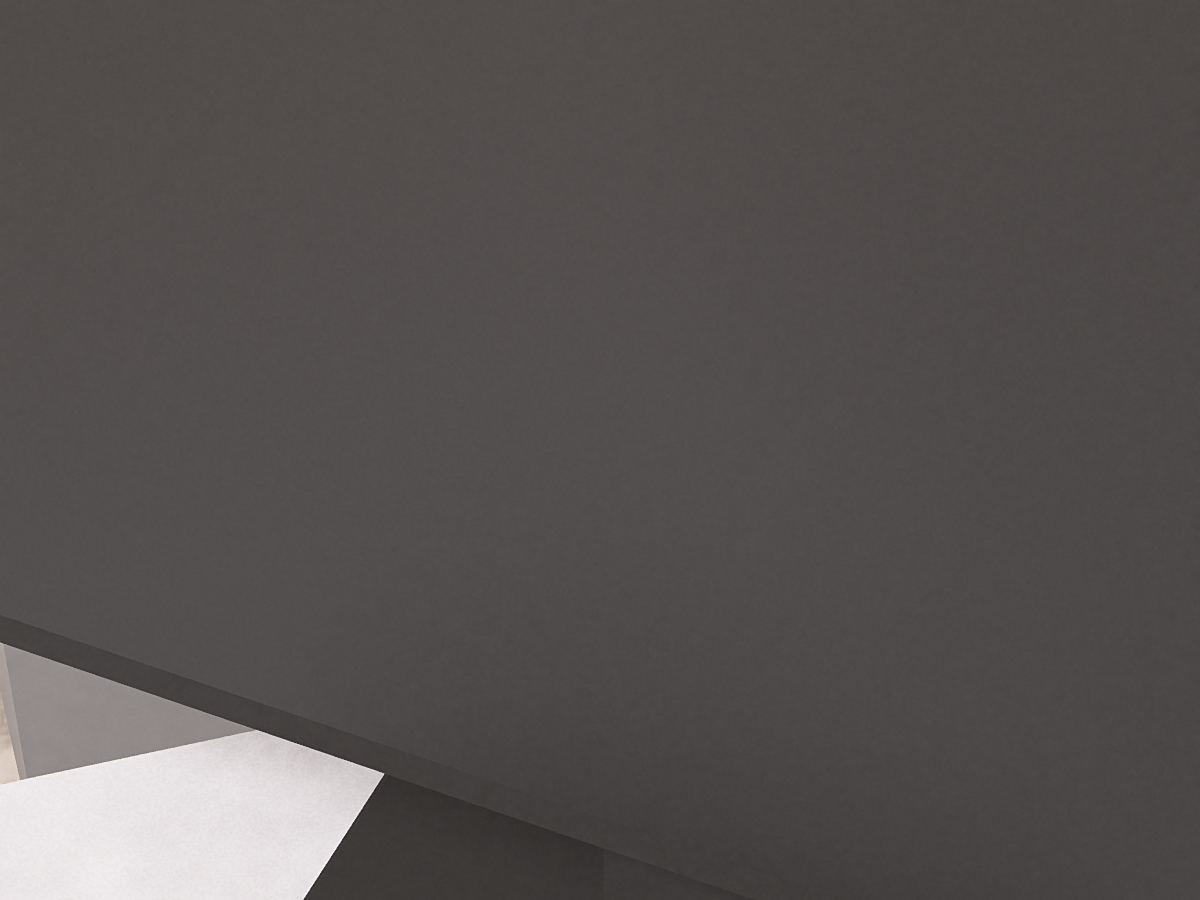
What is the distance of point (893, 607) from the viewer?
2.333 ft

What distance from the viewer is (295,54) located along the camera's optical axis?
0.680 m

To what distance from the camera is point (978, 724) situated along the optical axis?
723mm

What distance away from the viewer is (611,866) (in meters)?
0.824

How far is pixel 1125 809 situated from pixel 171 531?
0.226m

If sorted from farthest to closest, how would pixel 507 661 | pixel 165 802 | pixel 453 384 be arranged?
pixel 165 802, pixel 507 661, pixel 453 384

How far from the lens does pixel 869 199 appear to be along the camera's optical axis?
643 mm

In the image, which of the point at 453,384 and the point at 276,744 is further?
the point at 276,744

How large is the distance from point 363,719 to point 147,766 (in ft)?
0.444

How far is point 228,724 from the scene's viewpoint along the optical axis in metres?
1.908

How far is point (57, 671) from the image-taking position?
184.4cm

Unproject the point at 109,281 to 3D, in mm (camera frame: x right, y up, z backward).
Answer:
(-105, 36, -747)

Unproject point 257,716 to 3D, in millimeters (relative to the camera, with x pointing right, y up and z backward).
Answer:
(-81, -63, -828)

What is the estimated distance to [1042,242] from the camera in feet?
2.074

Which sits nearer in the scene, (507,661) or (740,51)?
(740,51)

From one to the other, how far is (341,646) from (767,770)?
0.105 metres

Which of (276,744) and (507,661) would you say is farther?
(276,744)

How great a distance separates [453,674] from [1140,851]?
160 millimetres

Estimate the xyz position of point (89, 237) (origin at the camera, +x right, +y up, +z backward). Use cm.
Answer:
(-10.8, 4.5, -74.1)

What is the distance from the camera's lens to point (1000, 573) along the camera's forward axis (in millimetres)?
692

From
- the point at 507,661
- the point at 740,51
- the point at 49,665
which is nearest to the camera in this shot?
the point at 740,51

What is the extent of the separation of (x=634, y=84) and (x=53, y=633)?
26.2 cm

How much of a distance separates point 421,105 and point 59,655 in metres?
0.228
